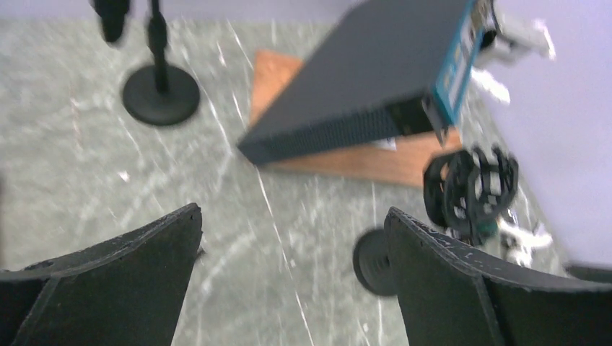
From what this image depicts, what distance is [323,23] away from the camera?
2.157 ft

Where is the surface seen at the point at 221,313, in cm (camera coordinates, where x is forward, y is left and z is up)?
(39.4, 10.7, -17.6)

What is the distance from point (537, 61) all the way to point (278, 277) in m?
0.707

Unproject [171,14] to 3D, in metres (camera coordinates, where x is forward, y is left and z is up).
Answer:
(0.525, 0.227, 0.274)

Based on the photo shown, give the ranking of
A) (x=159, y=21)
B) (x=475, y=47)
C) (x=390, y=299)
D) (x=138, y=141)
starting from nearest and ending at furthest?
(x=475, y=47), (x=159, y=21), (x=138, y=141), (x=390, y=299)

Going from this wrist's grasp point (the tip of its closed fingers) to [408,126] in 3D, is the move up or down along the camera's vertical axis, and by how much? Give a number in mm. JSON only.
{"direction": "up", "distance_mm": 60}

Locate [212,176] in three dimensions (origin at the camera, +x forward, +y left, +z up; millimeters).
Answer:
(455, 135, -2)

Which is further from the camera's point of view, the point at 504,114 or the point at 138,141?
the point at 504,114

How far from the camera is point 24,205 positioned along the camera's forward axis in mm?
364

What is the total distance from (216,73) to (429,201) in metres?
0.396

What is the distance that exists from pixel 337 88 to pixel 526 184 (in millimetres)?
588

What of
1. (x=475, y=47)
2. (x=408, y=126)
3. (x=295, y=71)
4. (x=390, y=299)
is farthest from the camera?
(x=295, y=71)

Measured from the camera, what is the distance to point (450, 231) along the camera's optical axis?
0.313 metres

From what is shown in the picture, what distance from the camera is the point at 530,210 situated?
67.1 centimetres

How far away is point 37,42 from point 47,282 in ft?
1.780

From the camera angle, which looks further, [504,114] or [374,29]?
[504,114]

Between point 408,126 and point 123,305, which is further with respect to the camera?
point 408,126

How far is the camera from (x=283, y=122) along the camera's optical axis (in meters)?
0.382

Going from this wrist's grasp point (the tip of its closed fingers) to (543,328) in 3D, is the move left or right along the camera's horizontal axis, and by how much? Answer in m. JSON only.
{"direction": "right", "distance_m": 0.047}

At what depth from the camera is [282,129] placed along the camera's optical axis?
1.217ft

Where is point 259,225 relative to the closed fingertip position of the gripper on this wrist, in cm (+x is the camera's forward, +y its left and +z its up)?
(30.3, 6.0, -5.6)

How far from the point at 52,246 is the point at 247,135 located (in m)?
0.267

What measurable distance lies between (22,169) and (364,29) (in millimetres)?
496

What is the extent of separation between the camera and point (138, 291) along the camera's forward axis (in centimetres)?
9.4

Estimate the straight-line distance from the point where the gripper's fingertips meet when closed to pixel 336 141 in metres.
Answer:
0.195

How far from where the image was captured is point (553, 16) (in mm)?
630

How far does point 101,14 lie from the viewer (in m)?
0.271
